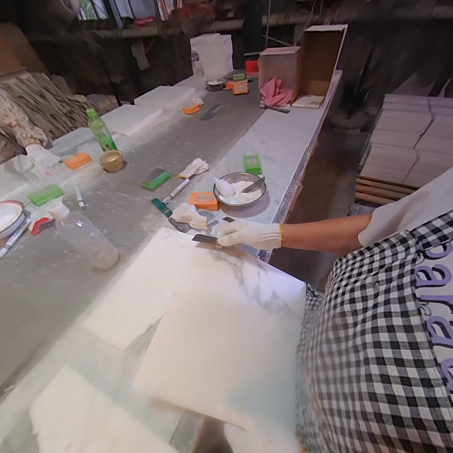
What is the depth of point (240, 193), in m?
0.641
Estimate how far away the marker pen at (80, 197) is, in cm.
76.9
